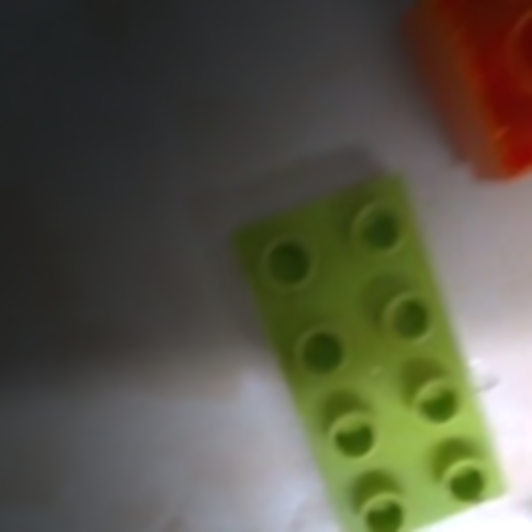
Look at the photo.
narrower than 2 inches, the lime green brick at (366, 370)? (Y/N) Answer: Y
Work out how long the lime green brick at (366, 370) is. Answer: 2.4 inches
